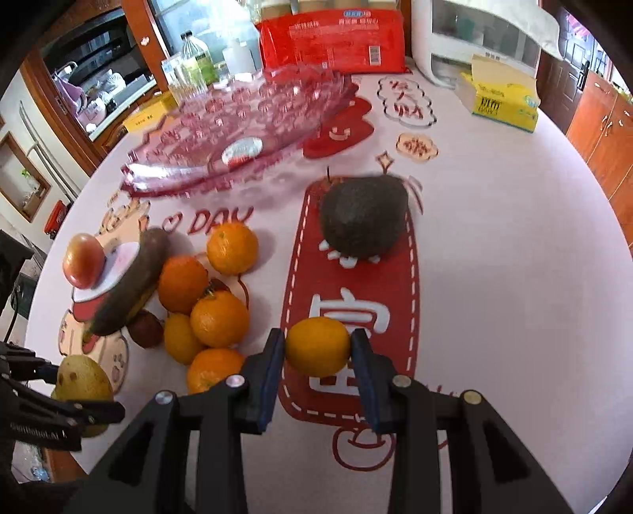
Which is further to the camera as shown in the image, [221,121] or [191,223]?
[221,121]

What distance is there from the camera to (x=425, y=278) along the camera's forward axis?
16.6 cm

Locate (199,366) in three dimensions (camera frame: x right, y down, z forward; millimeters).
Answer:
(-71, 57, 126)

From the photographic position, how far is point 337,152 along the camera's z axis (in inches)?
9.50

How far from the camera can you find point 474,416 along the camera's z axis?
5.2cm

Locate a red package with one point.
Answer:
[332, 40]

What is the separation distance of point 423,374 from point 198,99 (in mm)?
436

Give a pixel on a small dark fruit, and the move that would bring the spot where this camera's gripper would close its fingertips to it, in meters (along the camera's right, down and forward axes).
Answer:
[144, 328], offset (-0.136, 0.007, 0.021)

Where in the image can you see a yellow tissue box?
(500, 101)

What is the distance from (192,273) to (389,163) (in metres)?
0.210

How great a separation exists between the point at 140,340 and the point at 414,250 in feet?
0.757

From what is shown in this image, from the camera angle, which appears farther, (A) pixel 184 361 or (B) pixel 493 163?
(B) pixel 493 163

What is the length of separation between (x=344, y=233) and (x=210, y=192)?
0.180m

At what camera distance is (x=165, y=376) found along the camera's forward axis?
157 millimetres

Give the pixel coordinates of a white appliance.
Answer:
(486,35)

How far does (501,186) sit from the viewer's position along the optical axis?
196 mm

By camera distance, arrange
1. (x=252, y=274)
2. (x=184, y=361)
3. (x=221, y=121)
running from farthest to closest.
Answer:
(x=221, y=121)
(x=252, y=274)
(x=184, y=361)

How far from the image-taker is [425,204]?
7.70 inches

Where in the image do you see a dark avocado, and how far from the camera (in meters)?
(362, 215), 0.139 meters

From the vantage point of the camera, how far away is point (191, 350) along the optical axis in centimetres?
14.3

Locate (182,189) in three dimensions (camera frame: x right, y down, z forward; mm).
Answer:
(-106, -65, 161)

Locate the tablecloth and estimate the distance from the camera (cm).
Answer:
[494, 276], 15.8 cm

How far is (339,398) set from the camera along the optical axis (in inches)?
5.47
